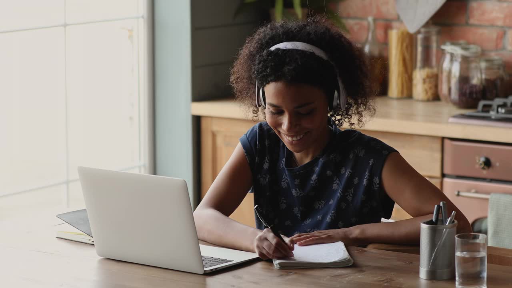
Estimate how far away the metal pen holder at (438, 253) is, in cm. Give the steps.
Edges: (430, 220), (428, 279)
Actual size ≈ 11.9 cm
Size in pixels = sqrt((430 - 428)^2 + (279 - 220)^2) = 59 px
Focal length ≈ 1330 px
Depth = focal length * actual size / size in pixels = 1330 * 11.9 / 59 = 268.3 cm
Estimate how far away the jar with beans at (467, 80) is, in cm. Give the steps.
Edges: (465, 43), (465, 109)
Actual size ≈ 21.6 cm
Size in pixels = 109 - 43 = 66 px
Depth = focal length * actual size / size in pixels = 1330 * 21.6 / 66 = 435.3 cm
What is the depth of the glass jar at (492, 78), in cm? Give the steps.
Edges: (489, 56), (492, 99)
Actual size ≈ 14.4 cm
Size in pixels = sqrt((492 - 489)^2 + (99 - 56)^2) = 43 px
Depth = focal length * actual size / size in pixels = 1330 * 14.4 / 43 = 445.4 cm
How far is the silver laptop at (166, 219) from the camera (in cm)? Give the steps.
Edges: (90, 227), (257, 256)
Actual size ≈ 35.5 cm
Size in pixels = sqrt((257 - 90)^2 + (256 - 227)^2) = 169 px
Depth = focal length * actual size / size in pixels = 1330 * 35.5 / 169 = 279.4 cm
